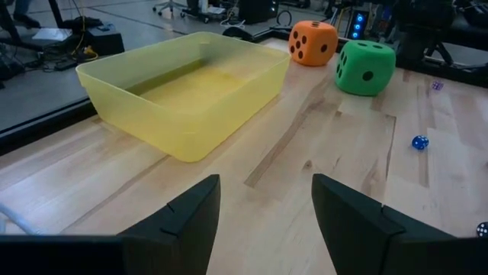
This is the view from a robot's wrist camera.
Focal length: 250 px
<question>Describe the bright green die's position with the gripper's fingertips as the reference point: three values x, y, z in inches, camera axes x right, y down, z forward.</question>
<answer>7.5, -6.0, 11.8</answer>
